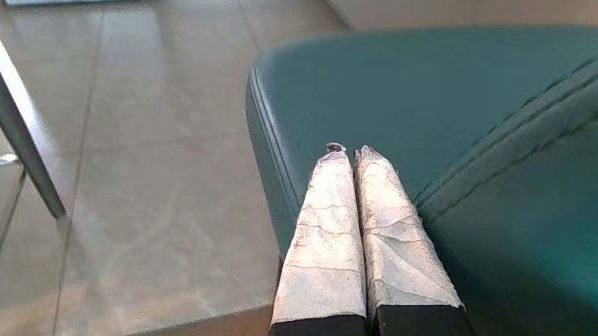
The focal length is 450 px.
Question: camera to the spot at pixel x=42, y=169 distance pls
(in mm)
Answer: 973 millimetres from the camera.

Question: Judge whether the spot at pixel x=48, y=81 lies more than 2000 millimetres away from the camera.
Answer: no

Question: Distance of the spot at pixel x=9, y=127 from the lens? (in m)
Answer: Roughly 0.877 metres.

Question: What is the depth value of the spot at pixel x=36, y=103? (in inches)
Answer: Looks like 56.9 inches.

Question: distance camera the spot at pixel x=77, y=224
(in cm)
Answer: It's 104.9 centimetres away.

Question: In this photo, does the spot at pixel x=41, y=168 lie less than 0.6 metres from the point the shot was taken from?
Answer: no

